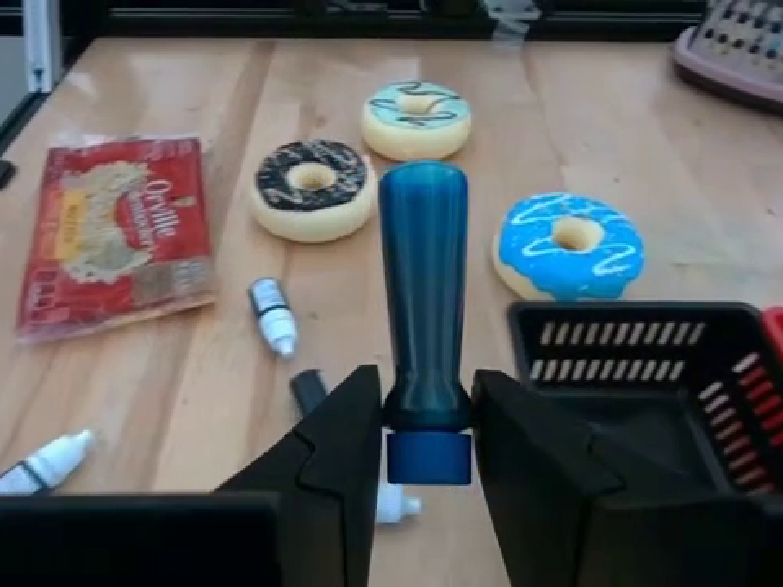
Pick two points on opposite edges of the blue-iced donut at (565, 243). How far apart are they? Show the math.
Actual span: about 8.2 cm
Opposite edges: (493, 247), (641, 247)
Apparent span = 641 - 493 = 148 px
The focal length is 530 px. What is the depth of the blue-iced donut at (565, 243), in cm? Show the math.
Distance = focal length * actual span / apparent span = 530 * 8.2 / 148 = 29.4 cm
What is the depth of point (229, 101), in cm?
44.7
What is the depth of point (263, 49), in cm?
51.1
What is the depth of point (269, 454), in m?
0.068
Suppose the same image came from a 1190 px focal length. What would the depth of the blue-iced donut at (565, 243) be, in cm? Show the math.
Distance = focal length * actual span / apparent span = 1190 * 8.2 / 148 = 65.9 cm
